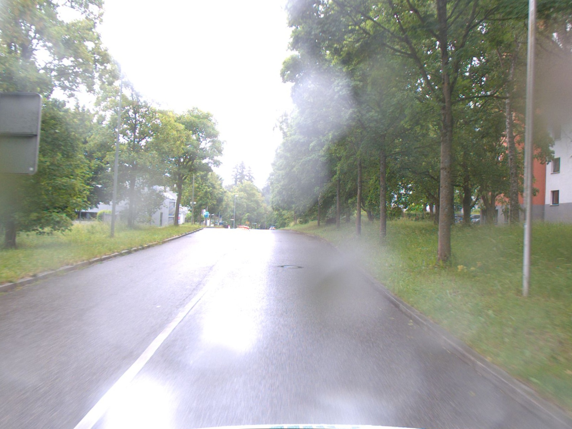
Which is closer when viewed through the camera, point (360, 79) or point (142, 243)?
point (360, 79)

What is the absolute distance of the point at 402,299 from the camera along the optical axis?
32.6 feet

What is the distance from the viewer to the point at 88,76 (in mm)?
23578

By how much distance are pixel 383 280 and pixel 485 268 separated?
2.43 metres

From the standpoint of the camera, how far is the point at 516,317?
7516 mm

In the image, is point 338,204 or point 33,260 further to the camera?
point 338,204

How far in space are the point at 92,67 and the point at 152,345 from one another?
48.9ft

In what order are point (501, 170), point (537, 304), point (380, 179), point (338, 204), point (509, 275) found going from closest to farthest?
point (537, 304) → point (509, 275) → point (501, 170) → point (380, 179) → point (338, 204)

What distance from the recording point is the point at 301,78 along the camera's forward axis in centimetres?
2323

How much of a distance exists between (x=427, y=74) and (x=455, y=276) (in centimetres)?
636

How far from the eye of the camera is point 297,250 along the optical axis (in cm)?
2273

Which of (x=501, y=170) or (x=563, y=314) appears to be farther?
(x=501, y=170)

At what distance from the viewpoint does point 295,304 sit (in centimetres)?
955

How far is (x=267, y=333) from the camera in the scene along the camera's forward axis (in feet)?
23.6

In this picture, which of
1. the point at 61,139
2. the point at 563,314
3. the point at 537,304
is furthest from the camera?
the point at 61,139

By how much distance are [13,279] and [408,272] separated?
8.33 m

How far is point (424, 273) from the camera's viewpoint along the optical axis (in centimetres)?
1322

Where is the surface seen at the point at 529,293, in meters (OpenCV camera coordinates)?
(3.80, 1.18, 9.03)

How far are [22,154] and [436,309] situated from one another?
37.1 feet

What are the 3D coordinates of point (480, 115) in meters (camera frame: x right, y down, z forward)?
(9.75, -4.71, 28.91)

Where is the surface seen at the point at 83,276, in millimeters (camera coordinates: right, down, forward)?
(-4505, 1321, 12869)

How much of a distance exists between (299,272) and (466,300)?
6.23 meters

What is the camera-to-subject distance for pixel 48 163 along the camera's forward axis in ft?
64.7
